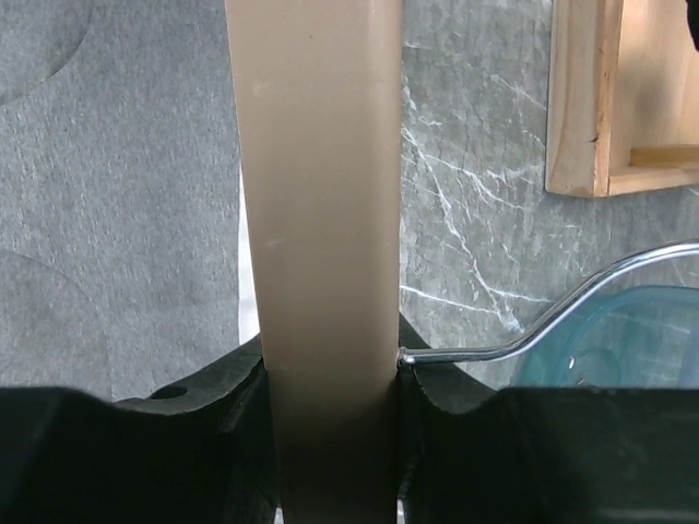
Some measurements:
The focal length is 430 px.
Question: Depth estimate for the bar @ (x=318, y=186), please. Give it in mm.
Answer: 75 millimeters.

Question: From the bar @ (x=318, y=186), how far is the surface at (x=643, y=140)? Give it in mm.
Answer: Straight line: 436 millimeters.

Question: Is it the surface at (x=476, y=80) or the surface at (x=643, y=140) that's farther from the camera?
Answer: That would be the surface at (x=643, y=140).

